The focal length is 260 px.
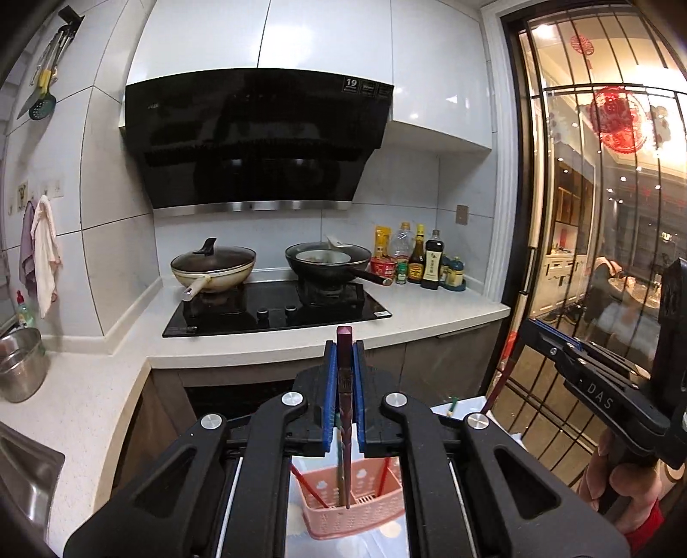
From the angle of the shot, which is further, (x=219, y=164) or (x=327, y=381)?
(x=219, y=164)

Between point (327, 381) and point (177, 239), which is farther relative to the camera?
point (177, 239)

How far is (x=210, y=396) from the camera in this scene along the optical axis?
2.189ft

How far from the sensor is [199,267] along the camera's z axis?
76.2cm

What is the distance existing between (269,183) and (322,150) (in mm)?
259

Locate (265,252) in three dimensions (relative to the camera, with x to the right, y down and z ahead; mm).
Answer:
(-358, -120, 1165)

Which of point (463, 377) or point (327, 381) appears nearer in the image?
point (327, 381)

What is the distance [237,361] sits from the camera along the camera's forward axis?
2.112 feet

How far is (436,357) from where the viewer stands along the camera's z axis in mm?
906

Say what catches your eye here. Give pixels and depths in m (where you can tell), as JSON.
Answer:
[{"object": "glass door", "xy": [601, 193]}, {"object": "white L-shaped counter", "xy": [429, 313], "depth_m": 0.928}, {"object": "lidded cream wok", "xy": [213, 268], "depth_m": 0.774}, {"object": "pink perforated utensil basket", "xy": [356, 521]}, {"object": "dark purple-brown chopstick", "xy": [344, 386]}, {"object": "black wok", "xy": [328, 259]}]

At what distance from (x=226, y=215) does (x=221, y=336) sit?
1.935ft

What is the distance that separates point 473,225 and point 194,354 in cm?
123.3

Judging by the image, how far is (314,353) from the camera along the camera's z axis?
0.711 meters

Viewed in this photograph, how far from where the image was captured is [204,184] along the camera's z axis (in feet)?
2.912

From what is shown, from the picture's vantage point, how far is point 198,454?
0.053 m

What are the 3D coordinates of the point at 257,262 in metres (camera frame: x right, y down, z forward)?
(-0.394, -0.078, 1.166)

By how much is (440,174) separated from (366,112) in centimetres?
73.8

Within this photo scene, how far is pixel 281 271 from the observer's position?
1200 millimetres
